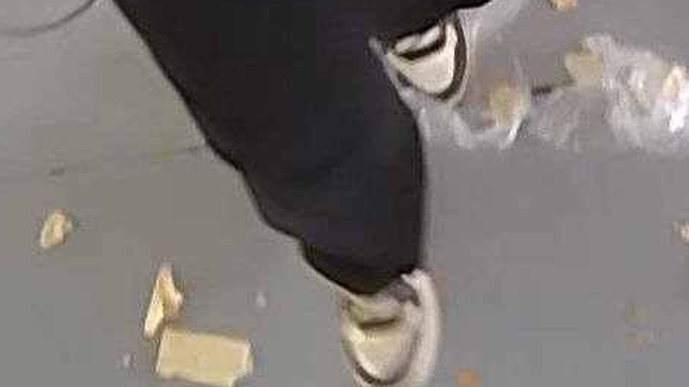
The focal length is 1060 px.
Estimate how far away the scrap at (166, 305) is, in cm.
130.3
